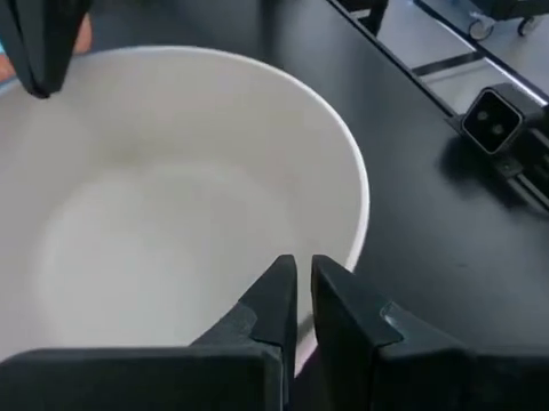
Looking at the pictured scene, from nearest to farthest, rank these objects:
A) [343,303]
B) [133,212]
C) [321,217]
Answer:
1. [343,303]
2. [321,217]
3. [133,212]

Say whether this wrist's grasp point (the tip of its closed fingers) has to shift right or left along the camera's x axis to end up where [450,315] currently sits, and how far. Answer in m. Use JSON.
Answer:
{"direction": "right", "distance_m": 0.102}

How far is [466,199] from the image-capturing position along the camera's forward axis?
0.303 m

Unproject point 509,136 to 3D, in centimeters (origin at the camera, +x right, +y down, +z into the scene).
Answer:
(19.4, -5.7, 30.6)

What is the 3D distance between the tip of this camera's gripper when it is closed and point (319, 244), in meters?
0.070

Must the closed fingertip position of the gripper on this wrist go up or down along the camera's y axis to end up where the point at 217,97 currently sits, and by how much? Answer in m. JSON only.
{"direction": "up", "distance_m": 0.081}

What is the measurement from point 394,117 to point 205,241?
0.245 m

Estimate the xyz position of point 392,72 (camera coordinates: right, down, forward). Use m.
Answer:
(0.133, -0.150, 0.418)

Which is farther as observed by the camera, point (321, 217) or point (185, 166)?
point (185, 166)

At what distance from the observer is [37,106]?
0.574 ft

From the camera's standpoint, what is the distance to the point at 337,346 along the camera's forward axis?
0.252 feet

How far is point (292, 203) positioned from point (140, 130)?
99 millimetres

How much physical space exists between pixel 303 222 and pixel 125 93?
11.8cm

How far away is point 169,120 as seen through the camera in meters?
0.216

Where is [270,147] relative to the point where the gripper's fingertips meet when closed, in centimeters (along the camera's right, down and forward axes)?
(-1.1, -5.3, 10.1)

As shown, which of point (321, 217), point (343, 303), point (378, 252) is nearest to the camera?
point (343, 303)

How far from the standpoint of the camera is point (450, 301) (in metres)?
0.240

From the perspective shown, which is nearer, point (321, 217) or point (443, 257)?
point (321, 217)

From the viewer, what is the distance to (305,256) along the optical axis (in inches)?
7.26

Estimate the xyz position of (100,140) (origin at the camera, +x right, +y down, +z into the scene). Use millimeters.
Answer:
(-99, -37, 207)

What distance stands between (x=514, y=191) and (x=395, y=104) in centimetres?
13.8

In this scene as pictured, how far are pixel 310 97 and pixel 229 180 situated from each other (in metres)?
0.078

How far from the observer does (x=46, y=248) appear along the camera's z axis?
0.624 feet

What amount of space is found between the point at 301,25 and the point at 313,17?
0.032 m

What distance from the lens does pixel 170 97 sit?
0.206 metres

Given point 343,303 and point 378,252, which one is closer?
point 343,303

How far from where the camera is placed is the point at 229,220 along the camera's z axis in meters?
0.219
